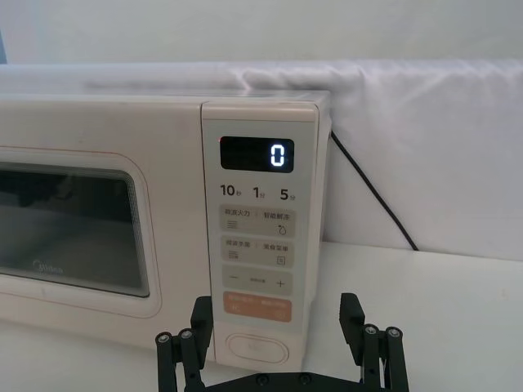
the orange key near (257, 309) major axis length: 2.3 inches
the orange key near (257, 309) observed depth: 10.6 inches
